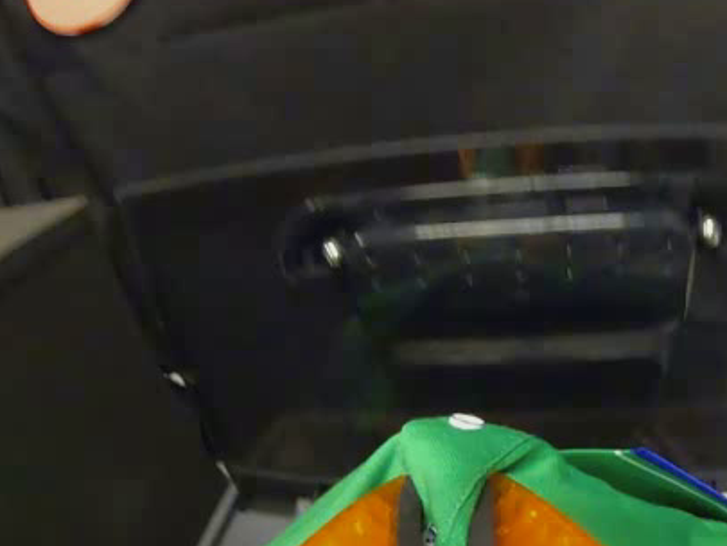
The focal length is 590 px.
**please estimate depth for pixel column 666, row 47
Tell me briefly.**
57.8 cm or so.

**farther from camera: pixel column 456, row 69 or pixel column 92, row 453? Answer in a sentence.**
Pixel column 456, row 69 is deeper.

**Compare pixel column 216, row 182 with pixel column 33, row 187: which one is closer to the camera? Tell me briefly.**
Pixel column 216, row 182.

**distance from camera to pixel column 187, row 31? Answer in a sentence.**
Pixel column 187, row 31 sits about 77.5 cm away.

